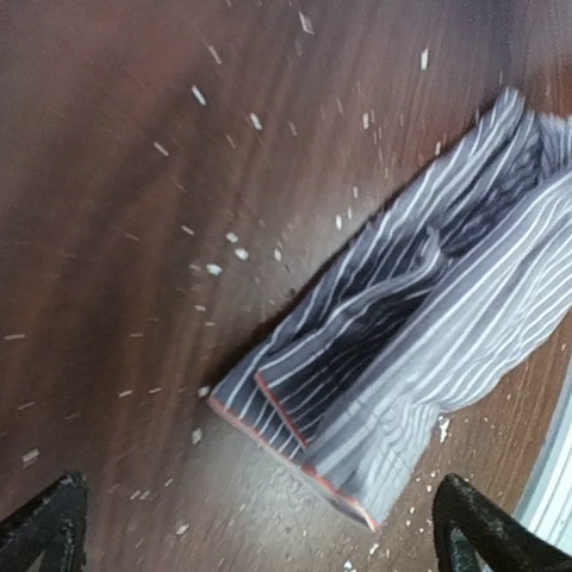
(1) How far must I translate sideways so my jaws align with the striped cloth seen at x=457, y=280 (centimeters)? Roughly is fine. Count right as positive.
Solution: 8
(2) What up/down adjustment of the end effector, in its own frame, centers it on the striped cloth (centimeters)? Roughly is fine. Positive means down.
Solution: -3
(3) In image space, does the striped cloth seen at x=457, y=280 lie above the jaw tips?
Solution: yes
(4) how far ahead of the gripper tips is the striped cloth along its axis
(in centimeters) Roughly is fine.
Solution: 7
